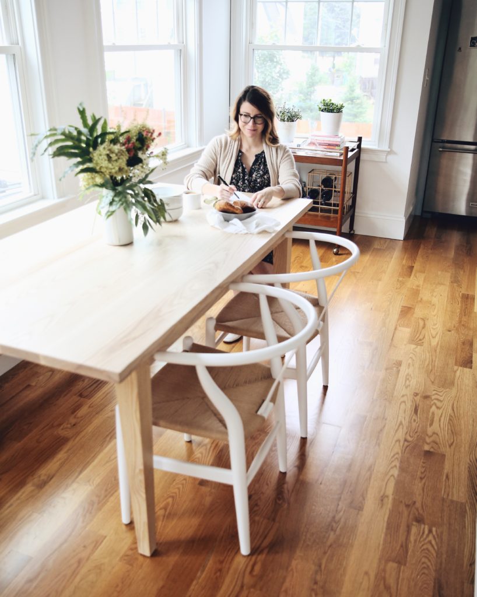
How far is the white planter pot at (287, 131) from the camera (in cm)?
437.1
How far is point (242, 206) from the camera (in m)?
2.326
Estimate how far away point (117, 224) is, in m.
1.988
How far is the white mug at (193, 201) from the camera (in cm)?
246.9
